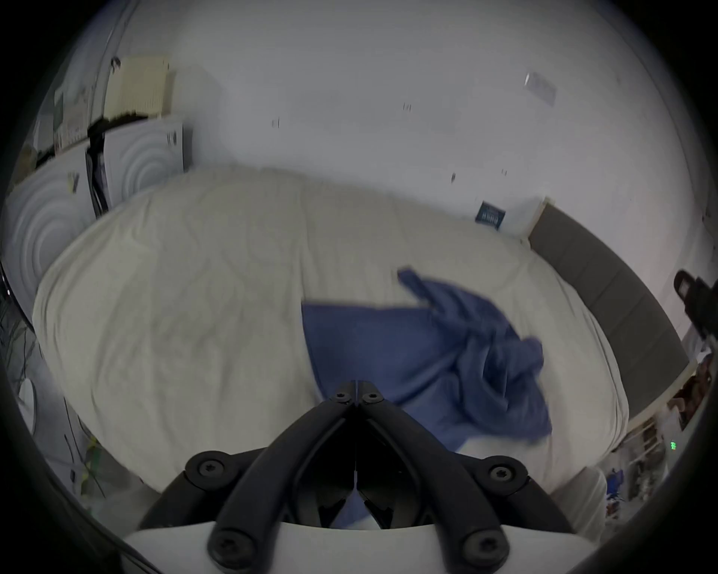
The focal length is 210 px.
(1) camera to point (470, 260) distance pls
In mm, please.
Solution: 587
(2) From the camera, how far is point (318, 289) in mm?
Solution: 355
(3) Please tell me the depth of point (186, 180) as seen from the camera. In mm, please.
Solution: 653
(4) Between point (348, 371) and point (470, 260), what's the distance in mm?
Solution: 517
